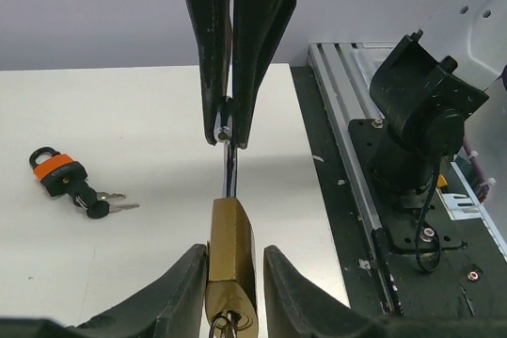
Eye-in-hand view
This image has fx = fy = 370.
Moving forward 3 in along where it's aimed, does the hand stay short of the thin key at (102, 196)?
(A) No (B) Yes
(B)
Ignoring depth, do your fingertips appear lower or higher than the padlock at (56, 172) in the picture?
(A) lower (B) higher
(A)
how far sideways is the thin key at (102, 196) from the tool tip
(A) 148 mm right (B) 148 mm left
(B)
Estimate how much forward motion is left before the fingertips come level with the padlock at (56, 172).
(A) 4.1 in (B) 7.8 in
(B)
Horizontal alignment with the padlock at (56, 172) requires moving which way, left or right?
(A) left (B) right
(A)
